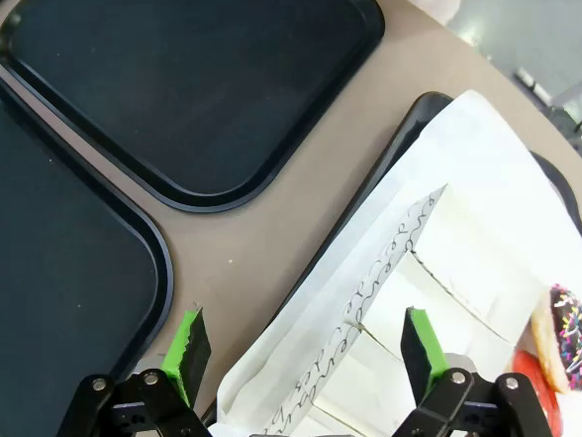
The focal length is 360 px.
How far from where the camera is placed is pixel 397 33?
286 millimetres

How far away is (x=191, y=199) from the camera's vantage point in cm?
26.1

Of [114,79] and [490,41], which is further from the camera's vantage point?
[490,41]

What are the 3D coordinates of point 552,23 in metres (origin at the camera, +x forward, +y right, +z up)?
(1.322, 1.368, 1.025)

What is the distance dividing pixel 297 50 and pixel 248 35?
0.046 meters

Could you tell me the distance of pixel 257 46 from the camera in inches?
11.23

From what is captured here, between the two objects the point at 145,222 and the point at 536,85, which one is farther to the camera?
the point at 536,85

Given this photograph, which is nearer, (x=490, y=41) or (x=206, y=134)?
(x=206, y=134)

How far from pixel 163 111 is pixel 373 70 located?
176 mm

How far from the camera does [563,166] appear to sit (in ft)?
0.865

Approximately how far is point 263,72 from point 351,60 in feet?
0.243

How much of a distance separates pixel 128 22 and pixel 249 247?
0.831 feet

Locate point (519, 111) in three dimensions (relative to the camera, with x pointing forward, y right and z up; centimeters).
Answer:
(27.3, 20.7, 9.8)

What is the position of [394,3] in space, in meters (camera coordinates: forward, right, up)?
(0.293, 0.099, 0.205)

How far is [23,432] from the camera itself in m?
0.215

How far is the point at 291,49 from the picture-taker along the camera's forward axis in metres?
0.284

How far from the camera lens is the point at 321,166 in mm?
264

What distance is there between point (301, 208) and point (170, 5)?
23.9 cm

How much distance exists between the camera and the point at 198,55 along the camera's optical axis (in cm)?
28.5

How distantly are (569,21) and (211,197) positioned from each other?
86.97 inches

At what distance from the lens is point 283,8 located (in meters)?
0.293
